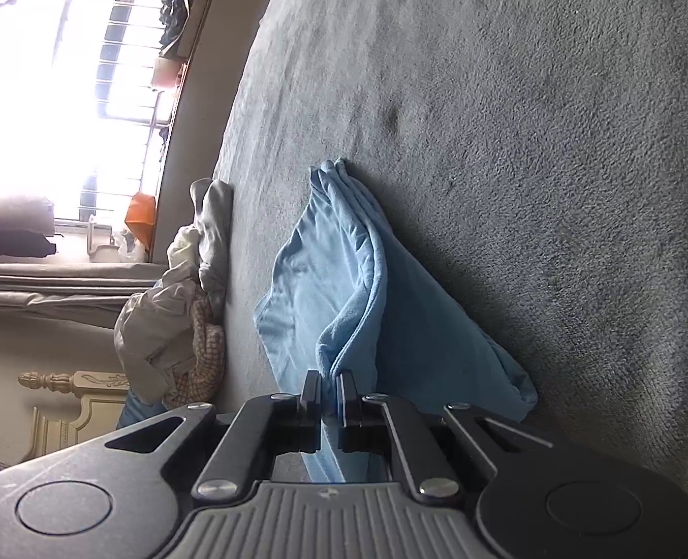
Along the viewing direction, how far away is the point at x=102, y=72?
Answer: 1.75 m
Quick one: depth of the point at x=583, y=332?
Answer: 0.16 m
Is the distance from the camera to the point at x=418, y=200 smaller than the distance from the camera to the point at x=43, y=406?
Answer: Yes
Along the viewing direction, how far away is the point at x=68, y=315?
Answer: 1.61 m
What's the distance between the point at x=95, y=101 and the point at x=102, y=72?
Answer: 0.21 m
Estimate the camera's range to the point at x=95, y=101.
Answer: 1.85 m
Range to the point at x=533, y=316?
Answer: 0.18 m
